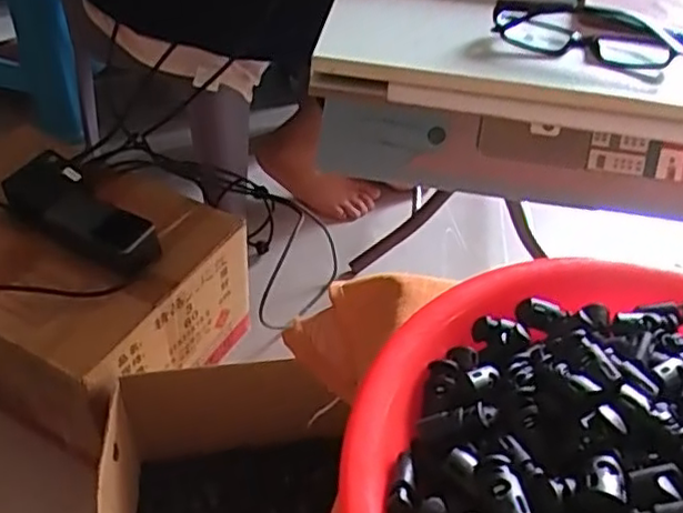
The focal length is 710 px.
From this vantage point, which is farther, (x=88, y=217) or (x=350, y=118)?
(x=88, y=217)

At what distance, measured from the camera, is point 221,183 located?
3.400 ft

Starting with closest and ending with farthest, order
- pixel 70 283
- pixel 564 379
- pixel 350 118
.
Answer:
1. pixel 564 379
2. pixel 350 118
3. pixel 70 283

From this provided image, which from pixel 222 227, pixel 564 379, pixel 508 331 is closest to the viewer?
pixel 564 379

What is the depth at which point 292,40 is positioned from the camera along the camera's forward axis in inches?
36.32

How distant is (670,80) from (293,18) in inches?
18.73

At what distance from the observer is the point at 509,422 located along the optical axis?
0.930 ft

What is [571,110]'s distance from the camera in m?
0.520

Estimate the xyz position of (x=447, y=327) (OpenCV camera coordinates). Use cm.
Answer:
(4.9, 3.3, 33.1)

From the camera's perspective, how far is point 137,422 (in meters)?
0.756

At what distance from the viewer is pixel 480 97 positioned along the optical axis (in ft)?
1.695

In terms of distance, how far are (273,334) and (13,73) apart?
0.650 meters

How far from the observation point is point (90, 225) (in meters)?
0.750

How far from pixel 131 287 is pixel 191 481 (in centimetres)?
23.4

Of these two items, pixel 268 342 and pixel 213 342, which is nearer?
pixel 213 342

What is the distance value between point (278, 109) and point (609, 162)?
88.8 centimetres

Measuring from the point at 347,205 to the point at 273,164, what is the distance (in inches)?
5.61

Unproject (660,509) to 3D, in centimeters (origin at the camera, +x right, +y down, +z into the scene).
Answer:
(10.7, 8.5, 24.2)

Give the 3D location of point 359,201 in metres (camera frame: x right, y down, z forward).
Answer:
(0.029, -0.092, 1.194)

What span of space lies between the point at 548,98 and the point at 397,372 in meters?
0.282

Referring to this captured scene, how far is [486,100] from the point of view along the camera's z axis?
518 mm

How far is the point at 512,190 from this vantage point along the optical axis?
64.4cm

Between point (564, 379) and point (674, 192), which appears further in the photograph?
point (674, 192)
